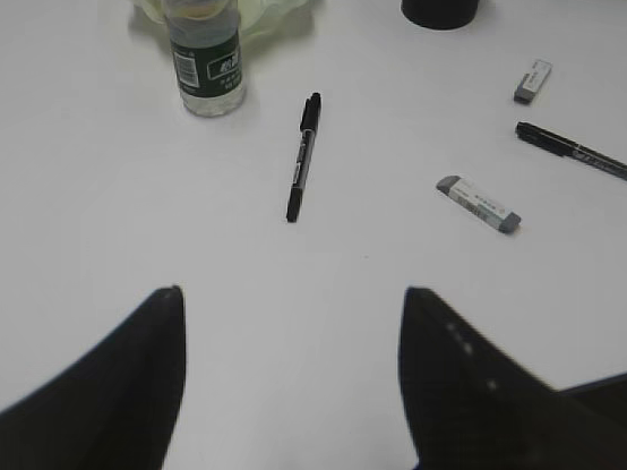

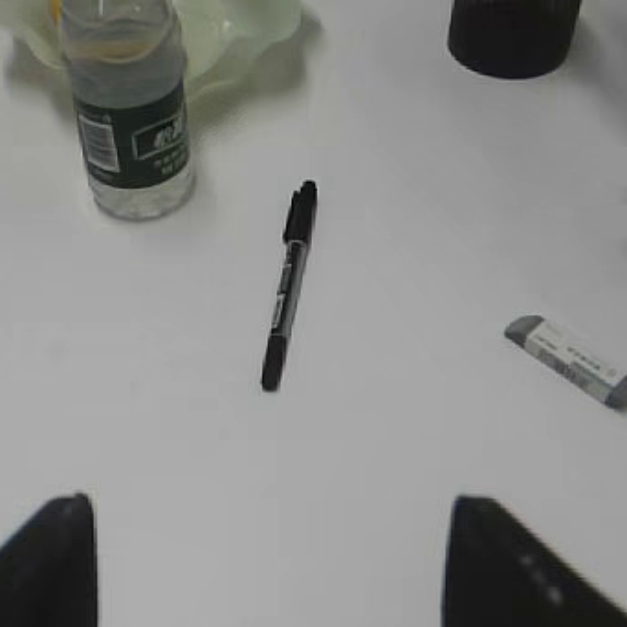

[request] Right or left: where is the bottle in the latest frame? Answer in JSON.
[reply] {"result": "left"}
